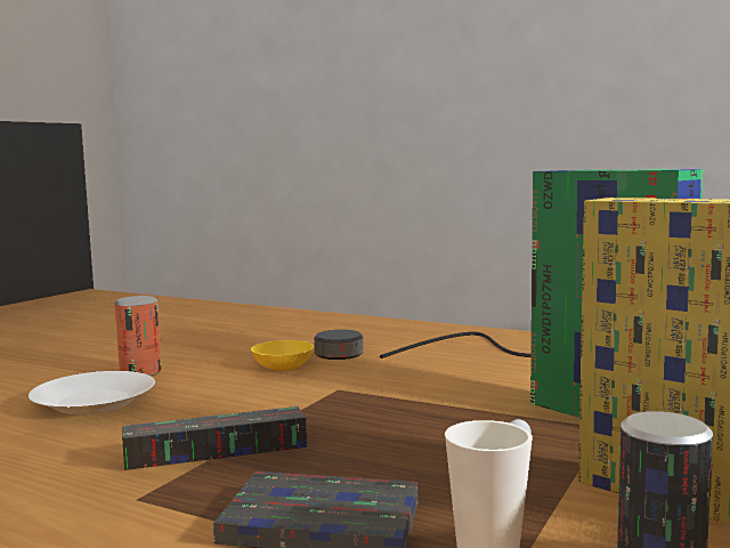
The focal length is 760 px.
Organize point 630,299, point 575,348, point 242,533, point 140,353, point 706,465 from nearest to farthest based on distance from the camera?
point 706,465 → point 242,533 → point 630,299 → point 575,348 → point 140,353

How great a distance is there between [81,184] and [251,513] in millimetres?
1574

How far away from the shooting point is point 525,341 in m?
1.378

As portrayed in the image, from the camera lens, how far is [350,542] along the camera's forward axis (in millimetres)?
641

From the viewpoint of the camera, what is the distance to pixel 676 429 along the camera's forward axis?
585mm

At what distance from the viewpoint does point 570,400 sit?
0.981 meters

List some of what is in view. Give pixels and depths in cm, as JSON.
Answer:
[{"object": "box", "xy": [318, 513], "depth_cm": 67.8}, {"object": "bowl", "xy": [282, 348], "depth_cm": 128.0}, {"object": "plate", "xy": [91, 392], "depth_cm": 110.9}]

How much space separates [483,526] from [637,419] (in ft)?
0.487

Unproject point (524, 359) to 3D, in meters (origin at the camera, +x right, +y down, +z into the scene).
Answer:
(0.262, 0.140, 1.262)

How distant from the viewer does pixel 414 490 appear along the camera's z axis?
2.368ft

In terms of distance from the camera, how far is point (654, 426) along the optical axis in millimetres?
593

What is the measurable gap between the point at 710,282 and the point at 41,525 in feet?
2.123

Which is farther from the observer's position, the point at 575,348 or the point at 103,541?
the point at 575,348

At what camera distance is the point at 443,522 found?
700 millimetres

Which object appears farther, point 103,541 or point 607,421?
point 607,421

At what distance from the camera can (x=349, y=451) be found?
874mm

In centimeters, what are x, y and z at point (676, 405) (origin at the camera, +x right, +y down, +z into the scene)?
(28.6, 12.1, 70.6)

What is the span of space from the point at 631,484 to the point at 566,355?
395mm
